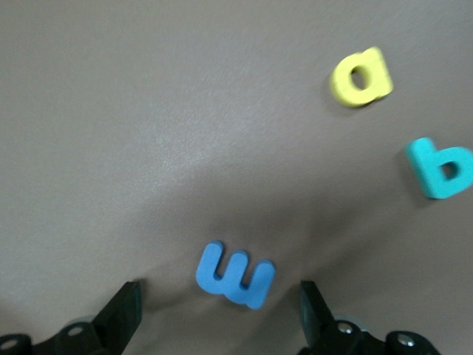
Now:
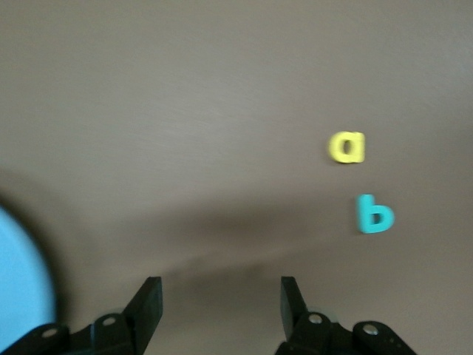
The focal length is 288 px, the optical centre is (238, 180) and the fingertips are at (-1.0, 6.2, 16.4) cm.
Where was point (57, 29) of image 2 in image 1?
out of view
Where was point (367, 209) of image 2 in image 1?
[430, 160]
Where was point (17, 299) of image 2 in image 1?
out of view
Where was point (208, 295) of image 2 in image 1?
out of view
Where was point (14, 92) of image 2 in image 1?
out of view
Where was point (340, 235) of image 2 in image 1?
[400, 210]
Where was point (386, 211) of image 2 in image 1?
[461, 156]
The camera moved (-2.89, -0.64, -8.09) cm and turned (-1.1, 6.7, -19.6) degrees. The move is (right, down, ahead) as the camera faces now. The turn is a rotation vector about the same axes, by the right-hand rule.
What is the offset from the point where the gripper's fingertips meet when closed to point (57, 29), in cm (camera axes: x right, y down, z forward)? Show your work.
Same point in image 1: out of view, so can't triangulate
Depth ≈ 21.3 cm
Right of the camera ≈ -13.6 cm
Down from the camera ≈ -11.4 cm
Offset = (right, down, depth) - fingertips = (-13.6, -11.4, 21.3) - (-1.0, 6.2, 16.4) = (-12.6, -17.6, 4.9) cm
Between the fingers? no
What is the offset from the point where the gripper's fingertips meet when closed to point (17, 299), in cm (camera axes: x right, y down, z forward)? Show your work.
Same point in image 1: out of view, so can't triangulate
Depth ≈ 20.6 cm
Right of the camera ≈ -16.0 cm
Down from the camera ≈ 8.6 cm
Offset = (right, down, depth) - fingertips = (-16.0, 8.6, 20.6) - (-1.0, 6.2, 16.4) = (-15.0, 2.4, 4.2) cm
Between the fingers? no
